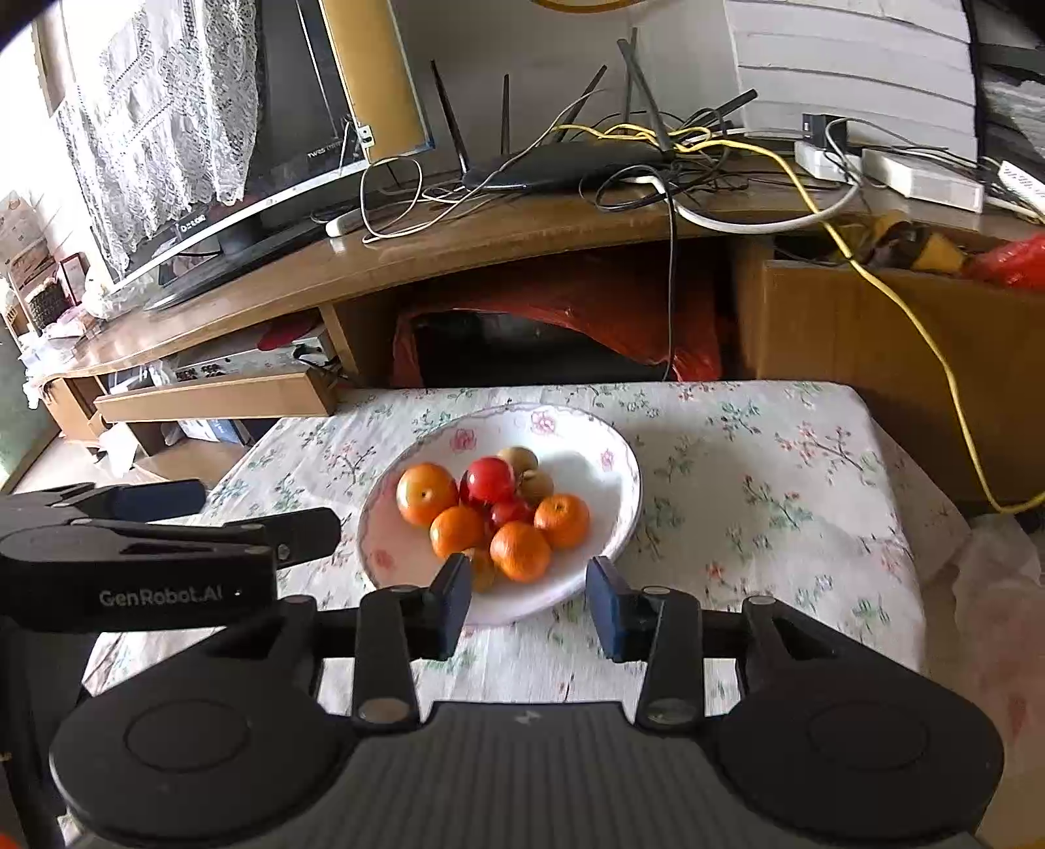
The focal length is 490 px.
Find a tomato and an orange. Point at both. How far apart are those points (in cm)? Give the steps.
Tomato: at (488, 479), depth: about 28.5 cm
Orange: at (563, 520), depth: about 27.3 cm
Gap across the image: about 4.9 cm
Depth gap = 28.5 - 27.3 = 1.2 cm
Straight-line distance = sqrt(gap across the image^2 + depth gap^2) = sqrt(4.9^2 + 1.2^2) = 5.0 cm
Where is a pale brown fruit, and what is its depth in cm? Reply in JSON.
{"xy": [535, 484], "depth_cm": 30.4}
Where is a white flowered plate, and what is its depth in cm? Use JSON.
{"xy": [589, 461], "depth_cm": 32.4}
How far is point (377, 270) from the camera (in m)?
0.39
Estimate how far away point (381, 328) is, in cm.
51.3
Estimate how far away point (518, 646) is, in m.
0.25
